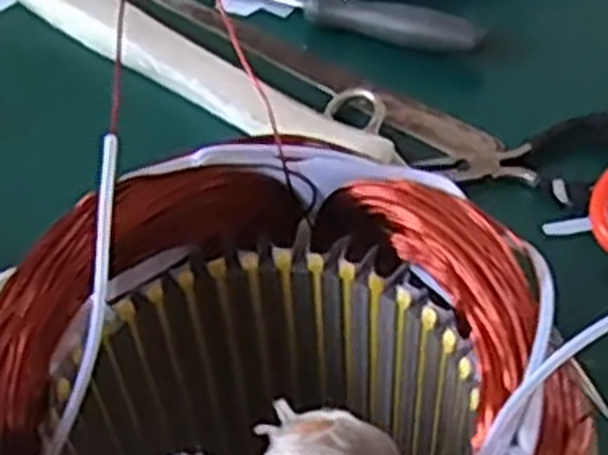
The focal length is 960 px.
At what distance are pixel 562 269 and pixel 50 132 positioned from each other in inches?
10.61

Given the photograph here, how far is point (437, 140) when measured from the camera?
0.499 meters

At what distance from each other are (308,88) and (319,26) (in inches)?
2.01

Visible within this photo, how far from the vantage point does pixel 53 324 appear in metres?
0.225

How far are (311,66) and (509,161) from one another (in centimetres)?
13.3

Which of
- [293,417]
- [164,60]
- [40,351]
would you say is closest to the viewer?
[293,417]

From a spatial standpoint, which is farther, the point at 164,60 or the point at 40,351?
the point at 164,60

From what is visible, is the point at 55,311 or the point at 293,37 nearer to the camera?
the point at 55,311

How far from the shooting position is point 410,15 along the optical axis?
1.755 ft

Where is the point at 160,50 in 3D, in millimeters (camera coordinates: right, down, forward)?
(-76, -93, 526)

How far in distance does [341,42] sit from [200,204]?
1.089 ft

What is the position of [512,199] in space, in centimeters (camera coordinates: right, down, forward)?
(10.1, -1.3, 46.4)

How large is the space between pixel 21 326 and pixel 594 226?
0.969 feet

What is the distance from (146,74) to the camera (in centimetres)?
52.8

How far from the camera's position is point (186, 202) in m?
0.246

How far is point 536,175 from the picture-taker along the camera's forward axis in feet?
1.524

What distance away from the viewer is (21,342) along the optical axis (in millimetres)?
219

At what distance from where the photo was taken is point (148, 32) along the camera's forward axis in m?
0.538

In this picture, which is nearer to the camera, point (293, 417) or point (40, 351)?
point (293, 417)

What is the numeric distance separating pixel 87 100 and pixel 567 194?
0.829 feet

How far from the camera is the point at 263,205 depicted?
256 millimetres

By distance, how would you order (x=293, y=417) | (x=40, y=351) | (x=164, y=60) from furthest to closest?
1. (x=164, y=60)
2. (x=40, y=351)
3. (x=293, y=417)

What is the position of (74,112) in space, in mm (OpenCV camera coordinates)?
(-119, -59, 517)
